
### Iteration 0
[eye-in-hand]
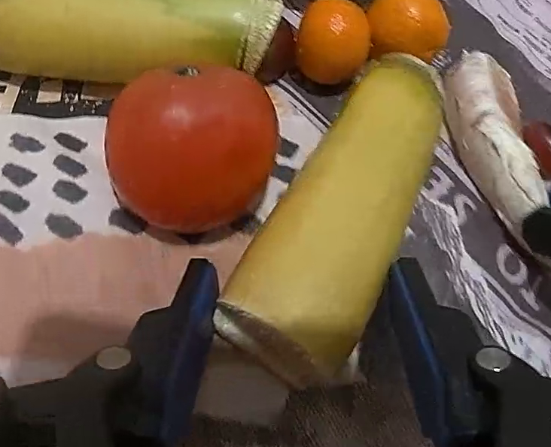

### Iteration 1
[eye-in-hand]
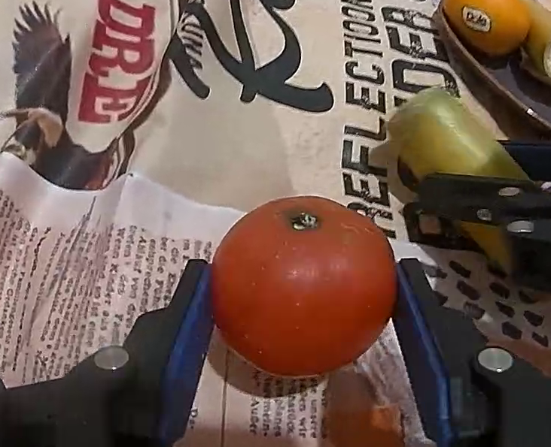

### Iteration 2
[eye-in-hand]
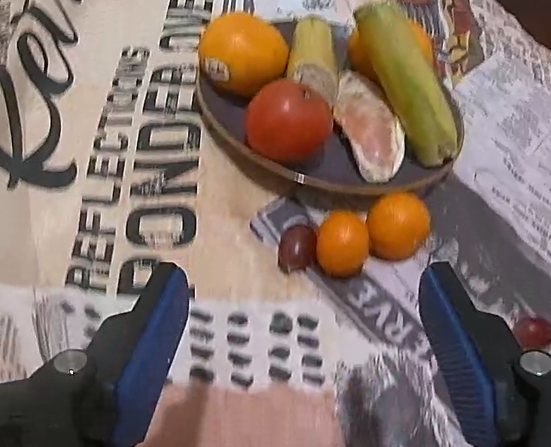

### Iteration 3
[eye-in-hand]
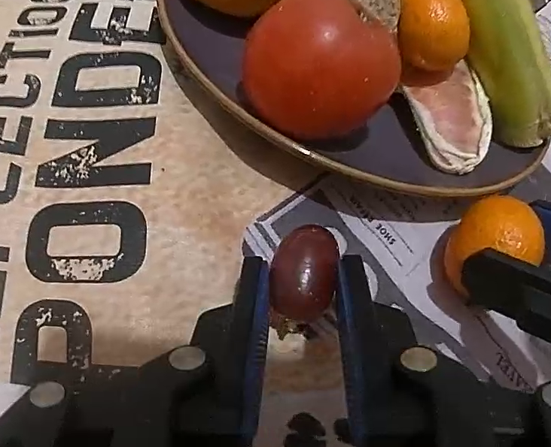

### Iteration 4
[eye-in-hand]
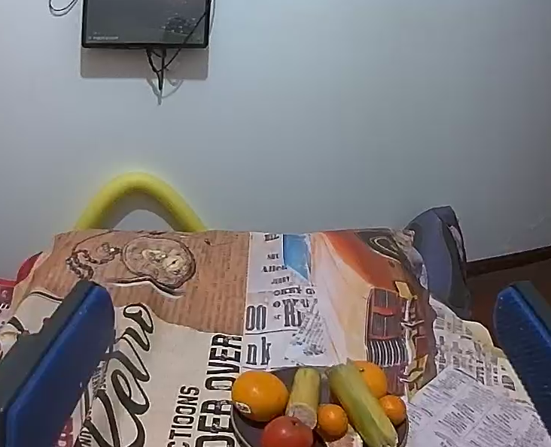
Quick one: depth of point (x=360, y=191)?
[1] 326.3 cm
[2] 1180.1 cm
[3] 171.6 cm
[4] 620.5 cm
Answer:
[3]
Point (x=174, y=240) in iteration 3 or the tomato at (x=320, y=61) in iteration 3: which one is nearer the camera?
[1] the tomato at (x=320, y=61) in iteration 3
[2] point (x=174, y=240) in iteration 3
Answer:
[1]
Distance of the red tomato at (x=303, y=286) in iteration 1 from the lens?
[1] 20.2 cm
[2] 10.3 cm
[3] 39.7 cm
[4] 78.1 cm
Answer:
[2]
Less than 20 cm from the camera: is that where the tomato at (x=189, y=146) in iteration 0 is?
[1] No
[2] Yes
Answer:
[2]
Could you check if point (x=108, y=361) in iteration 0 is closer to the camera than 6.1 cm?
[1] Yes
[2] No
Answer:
[2]
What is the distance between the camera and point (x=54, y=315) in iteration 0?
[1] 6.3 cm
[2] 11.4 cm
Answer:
[2]
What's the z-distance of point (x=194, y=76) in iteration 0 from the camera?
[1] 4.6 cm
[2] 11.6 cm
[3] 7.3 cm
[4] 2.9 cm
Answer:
[2]
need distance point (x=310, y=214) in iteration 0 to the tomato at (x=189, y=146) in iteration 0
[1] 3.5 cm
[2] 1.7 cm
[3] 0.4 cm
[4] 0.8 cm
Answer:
[1]
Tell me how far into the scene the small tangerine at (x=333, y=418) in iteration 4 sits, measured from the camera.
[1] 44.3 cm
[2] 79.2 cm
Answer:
[1]
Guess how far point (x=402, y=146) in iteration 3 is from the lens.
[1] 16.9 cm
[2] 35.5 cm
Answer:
[1]
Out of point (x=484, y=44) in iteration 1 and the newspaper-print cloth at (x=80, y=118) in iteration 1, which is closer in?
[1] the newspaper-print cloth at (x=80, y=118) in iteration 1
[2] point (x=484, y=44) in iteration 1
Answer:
[1]
